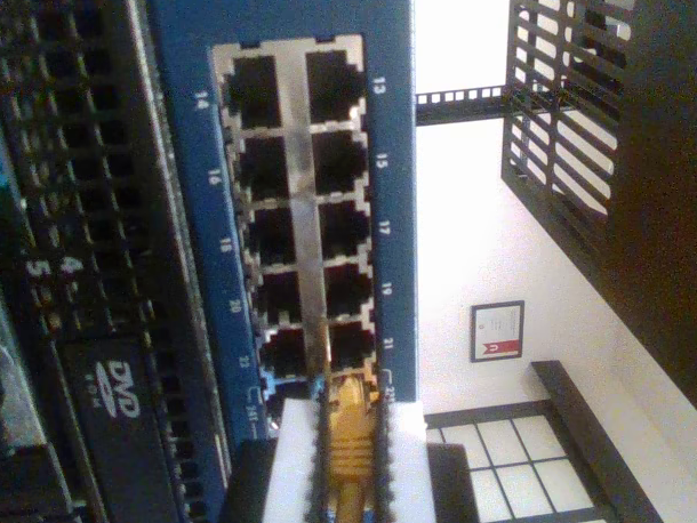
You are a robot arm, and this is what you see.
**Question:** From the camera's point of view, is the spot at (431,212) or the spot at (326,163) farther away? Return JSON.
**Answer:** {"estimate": "spot at (431,212)"}

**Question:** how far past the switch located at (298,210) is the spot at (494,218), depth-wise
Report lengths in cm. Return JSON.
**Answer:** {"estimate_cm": 491.4}

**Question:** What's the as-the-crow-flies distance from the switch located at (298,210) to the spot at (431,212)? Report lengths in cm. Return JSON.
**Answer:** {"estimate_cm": 481.7}

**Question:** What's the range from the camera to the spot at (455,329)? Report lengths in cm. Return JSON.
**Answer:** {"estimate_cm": 575.7}

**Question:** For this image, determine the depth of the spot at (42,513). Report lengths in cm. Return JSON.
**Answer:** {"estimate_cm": 14.7}

